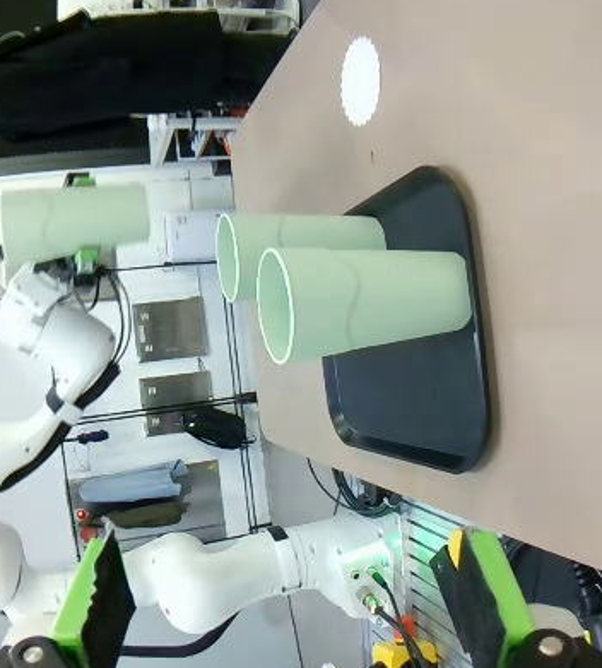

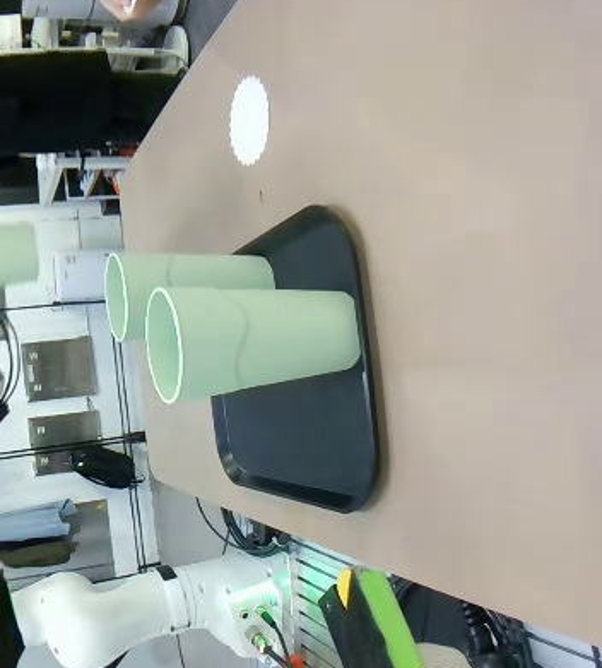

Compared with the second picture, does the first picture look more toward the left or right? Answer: left
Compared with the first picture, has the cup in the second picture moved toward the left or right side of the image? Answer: left
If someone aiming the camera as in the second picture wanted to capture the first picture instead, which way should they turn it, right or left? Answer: left
